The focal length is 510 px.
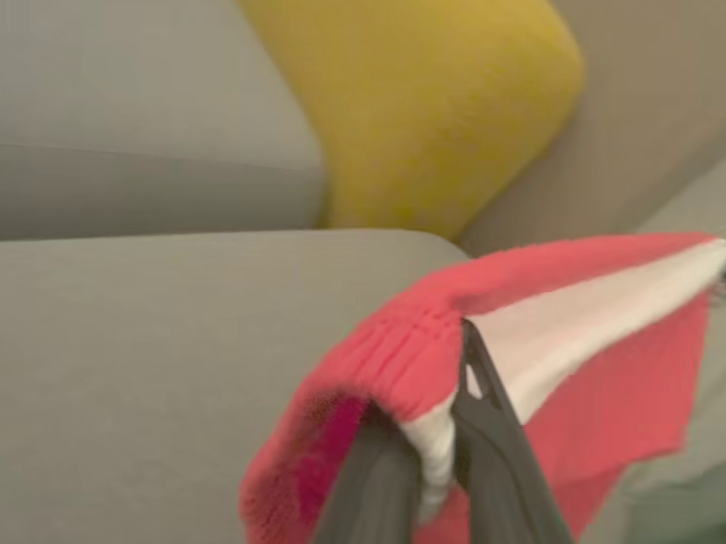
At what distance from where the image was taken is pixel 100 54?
601 millimetres

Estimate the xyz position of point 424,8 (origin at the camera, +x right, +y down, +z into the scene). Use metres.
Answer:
(0.091, -0.385, 0.744)

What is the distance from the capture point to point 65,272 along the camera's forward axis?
15.88 inches

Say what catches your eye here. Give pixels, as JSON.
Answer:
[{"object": "garment", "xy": [602, 380]}]

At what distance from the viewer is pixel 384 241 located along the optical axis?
691mm

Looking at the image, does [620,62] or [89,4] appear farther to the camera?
[620,62]

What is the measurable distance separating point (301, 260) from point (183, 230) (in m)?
0.20

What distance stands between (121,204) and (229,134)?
0.515ft

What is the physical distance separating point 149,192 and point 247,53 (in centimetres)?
31.5

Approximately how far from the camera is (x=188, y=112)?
64.0 centimetres

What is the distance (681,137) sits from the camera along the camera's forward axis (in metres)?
0.79

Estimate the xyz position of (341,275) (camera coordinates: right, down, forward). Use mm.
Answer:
(-22, 4, 573)

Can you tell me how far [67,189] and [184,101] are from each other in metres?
0.17

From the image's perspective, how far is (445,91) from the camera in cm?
72.4

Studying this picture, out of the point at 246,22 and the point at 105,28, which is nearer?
the point at 105,28

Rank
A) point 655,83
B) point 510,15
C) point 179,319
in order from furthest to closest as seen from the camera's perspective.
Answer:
point 655,83 → point 510,15 → point 179,319

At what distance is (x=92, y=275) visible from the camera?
1.356 ft

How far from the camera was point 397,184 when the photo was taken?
80.5 centimetres
